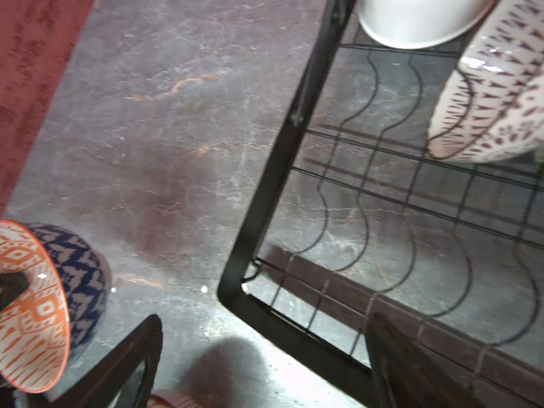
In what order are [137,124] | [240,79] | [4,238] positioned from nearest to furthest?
1. [4,238]
2. [240,79]
3. [137,124]

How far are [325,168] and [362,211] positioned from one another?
0.179ft

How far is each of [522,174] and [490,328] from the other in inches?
4.57

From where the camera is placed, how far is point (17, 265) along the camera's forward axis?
0.186m

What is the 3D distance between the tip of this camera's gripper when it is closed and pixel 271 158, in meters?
0.126

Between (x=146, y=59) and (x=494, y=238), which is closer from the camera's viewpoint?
(x=494, y=238)

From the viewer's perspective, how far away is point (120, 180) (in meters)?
0.334

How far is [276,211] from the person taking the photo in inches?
9.81

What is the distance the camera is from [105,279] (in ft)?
0.579

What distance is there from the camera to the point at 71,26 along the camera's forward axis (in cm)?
47.1

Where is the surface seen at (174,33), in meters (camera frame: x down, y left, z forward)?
(-0.253, 0.155, 0.350)

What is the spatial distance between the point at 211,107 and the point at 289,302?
0.245 m

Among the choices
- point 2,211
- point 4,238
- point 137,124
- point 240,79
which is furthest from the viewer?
point 2,211

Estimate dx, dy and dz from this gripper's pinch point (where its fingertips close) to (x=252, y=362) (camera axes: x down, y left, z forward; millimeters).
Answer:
(100, 15, 137)

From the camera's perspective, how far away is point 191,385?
9.76 inches

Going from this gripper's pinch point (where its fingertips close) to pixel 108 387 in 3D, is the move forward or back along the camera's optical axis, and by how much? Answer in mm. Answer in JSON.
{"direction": "back", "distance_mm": 31}

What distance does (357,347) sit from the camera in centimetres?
20.8

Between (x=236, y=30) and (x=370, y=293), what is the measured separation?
0.345 metres

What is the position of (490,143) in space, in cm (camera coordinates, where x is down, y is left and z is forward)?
(-3.2, -12.1, 13.3)

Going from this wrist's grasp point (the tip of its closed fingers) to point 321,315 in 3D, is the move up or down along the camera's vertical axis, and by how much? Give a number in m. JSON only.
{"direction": "down", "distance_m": 0.049}

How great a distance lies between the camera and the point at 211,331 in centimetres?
25.1

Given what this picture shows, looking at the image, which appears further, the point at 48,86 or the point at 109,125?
the point at 48,86

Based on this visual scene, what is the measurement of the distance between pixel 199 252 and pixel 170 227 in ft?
0.178

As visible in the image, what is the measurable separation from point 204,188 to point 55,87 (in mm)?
490

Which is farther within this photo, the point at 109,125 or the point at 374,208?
the point at 109,125

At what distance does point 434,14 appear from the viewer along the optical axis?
179mm

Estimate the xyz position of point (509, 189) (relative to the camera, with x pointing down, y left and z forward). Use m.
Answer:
(-0.011, -0.190, 0.193)
